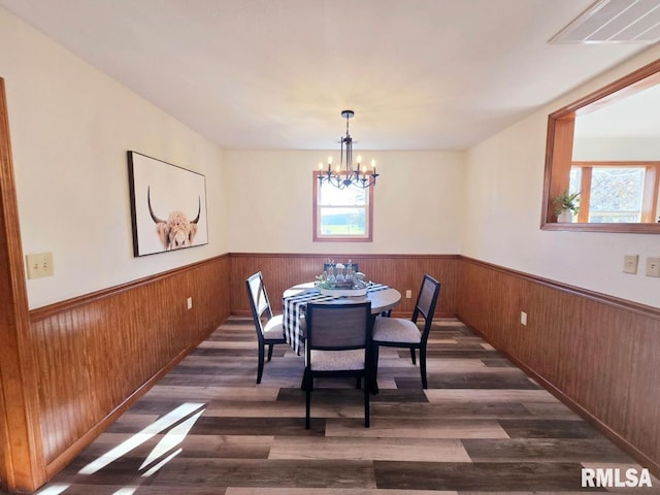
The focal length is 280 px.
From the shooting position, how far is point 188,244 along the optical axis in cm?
290

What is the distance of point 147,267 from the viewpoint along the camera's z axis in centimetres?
234

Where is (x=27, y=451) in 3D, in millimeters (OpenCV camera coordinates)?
(-1535, 1033, 1431)

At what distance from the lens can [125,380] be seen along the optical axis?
6.77 ft

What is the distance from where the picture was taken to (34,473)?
144cm

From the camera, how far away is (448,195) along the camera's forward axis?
398 centimetres

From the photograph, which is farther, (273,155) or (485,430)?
(273,155)

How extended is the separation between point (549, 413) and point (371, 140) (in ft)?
10.0

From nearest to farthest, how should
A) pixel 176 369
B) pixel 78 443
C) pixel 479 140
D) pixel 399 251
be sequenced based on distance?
pixel 78 443, pixel 176 369, pixel 479 140, pixel 399 251

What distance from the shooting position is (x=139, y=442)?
1.77 metres

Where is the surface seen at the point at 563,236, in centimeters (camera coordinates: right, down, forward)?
(181, -8, 219)

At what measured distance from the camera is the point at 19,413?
55.4 inches

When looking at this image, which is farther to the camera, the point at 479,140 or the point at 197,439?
the point at 479,140

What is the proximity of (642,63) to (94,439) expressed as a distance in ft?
13.1

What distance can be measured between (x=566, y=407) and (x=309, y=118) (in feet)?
10.3

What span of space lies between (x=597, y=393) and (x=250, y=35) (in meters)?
3.08

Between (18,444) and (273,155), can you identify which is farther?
(273,155)

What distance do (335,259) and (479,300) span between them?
1.90 m

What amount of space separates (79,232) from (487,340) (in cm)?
385

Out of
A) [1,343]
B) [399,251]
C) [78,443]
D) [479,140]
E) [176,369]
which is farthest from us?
[399,251]

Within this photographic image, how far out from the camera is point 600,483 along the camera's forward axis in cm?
151

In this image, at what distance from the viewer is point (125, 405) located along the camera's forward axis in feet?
6.70

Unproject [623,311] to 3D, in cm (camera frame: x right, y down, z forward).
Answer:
(181, 40, 174)
